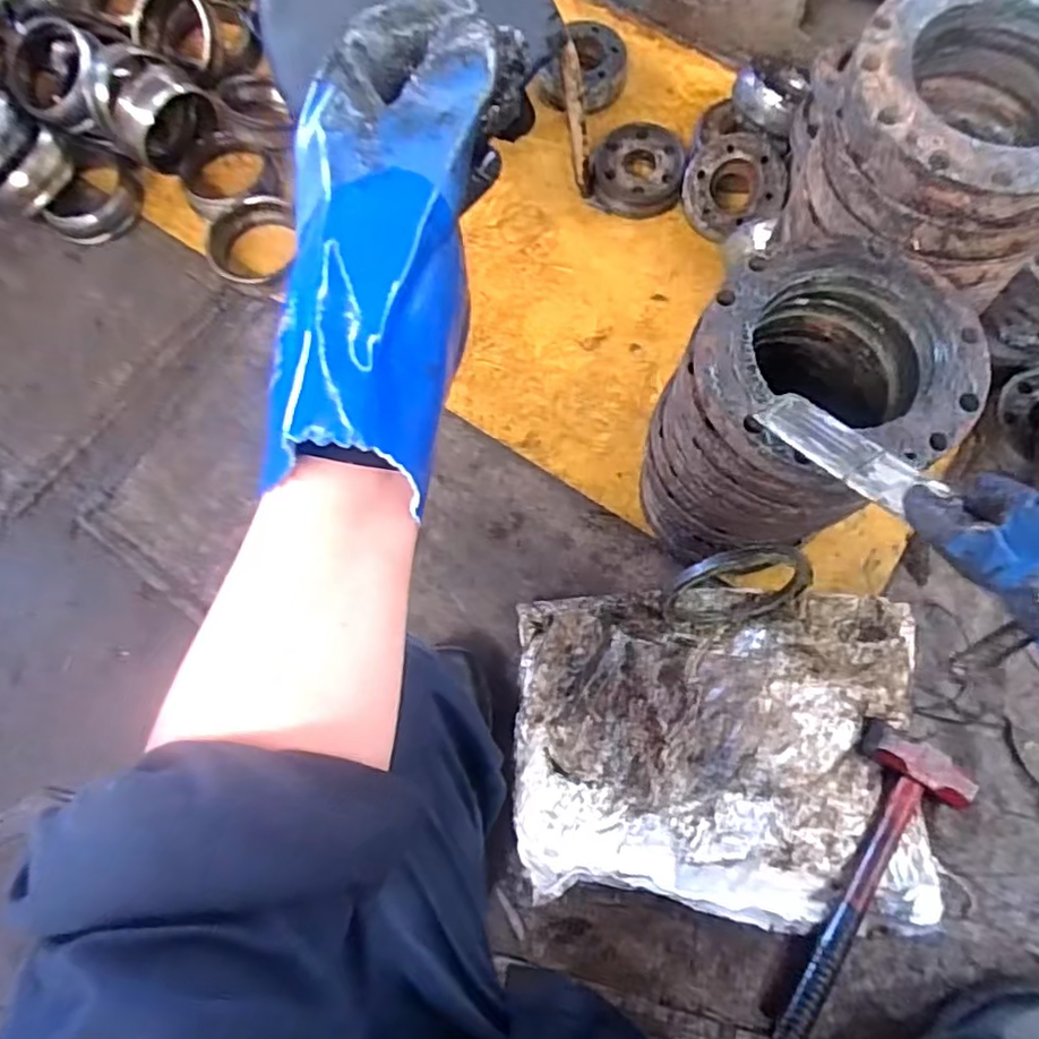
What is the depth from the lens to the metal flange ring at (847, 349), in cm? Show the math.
Opposite edges: (712, 303), (988, 394)
True size parallel to the image plane ≈ 21.4 cm
Size in the image = √((988 − 712)² + (394 − 303)²) = 291 px
Focal length ≈ 690 px
Depth = focal length × true size ÷ size in the image = 690 × 21.4 ÷ 291 = 50.7 cm
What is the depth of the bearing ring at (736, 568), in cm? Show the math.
Opposite edges: (662, 598), (813, 576)
True size parallel to the image plane ≈ 16.1 cm
Size in the image = √((813 − 662)² + (598 − 576)²) = 153 px
Depth = focal length × true size ÷ size in the image = 690 × 16.1 ÷ 153 = 72.6 cm
